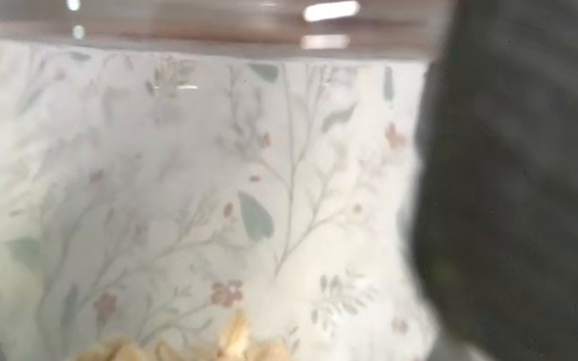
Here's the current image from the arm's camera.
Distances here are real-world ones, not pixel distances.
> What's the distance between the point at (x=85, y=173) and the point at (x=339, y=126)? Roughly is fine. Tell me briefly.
roughly 27 millimeters
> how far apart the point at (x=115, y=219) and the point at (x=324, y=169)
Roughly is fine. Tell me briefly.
Roughly 22 millimeters.
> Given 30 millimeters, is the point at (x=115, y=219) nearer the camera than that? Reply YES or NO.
NO
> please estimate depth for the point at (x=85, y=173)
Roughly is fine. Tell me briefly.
Estimated at 50 millimeters.
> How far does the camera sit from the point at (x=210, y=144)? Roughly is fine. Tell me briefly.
That's 52 millimeters.
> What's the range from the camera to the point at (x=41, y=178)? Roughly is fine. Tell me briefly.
About 49 millimeters.
